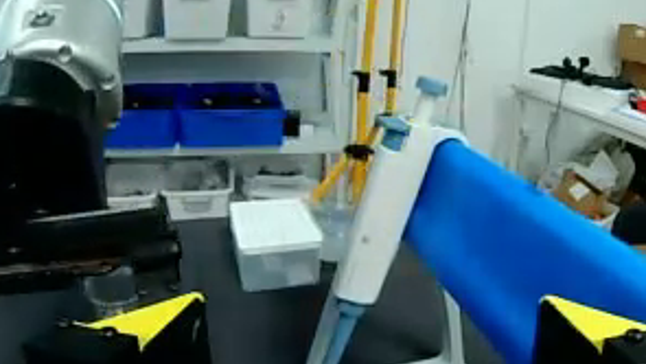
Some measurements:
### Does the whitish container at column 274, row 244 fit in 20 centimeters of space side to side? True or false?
true

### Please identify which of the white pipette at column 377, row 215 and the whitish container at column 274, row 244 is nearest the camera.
white pipette

